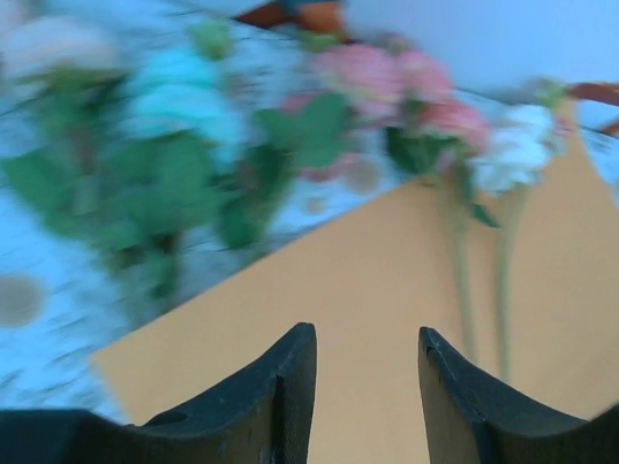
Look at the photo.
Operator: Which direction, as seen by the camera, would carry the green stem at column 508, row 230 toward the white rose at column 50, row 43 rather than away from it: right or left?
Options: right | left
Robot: left
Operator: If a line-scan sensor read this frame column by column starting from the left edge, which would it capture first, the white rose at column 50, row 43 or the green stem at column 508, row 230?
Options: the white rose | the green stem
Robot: the white rose
